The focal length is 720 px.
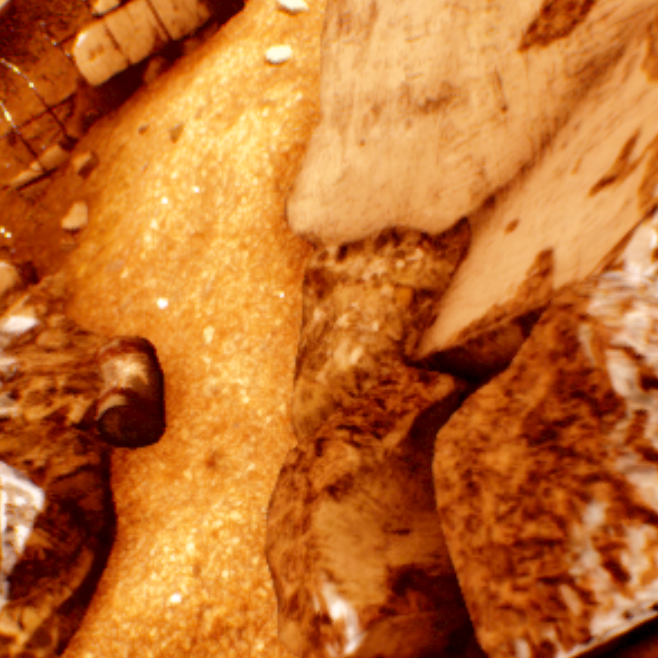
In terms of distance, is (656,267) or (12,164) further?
(12,164)

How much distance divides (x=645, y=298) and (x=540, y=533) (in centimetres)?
92

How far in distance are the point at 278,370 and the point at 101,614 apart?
7.37ft

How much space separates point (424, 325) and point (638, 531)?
2.47 m

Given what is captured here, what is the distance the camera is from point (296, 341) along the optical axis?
5.64m

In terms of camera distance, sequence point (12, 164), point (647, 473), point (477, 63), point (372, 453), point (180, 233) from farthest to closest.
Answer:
1. point (12, 164)
2. point (180, 233)
3. point (477, 63)
4. point (372, 453)
5. point (647, 473)

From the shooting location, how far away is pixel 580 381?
253cm

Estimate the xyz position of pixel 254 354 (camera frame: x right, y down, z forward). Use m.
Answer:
(-0.61, 0.24, 5.84)

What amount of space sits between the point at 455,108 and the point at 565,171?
1333 mm

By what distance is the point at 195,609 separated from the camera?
4722mm

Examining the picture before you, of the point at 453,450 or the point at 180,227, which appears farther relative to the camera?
the point at 180,227

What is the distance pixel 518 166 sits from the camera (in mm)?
4587

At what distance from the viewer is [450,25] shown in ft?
17.1

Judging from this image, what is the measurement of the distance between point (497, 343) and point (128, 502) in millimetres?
3400

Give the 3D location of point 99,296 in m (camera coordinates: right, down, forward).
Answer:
(-2.34, -0.28, 7.40)

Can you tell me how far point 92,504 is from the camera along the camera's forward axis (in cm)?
539

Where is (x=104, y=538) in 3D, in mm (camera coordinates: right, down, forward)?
(-1706, 1603, 5226)

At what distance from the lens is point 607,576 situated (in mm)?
2171

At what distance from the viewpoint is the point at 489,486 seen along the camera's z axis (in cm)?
266

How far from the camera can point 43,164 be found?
9235 millimetres

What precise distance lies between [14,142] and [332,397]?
8431mm

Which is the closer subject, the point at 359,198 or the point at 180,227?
the point at 359,198

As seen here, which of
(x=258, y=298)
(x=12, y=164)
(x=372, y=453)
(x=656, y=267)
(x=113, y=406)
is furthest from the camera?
(x=12, y=164)
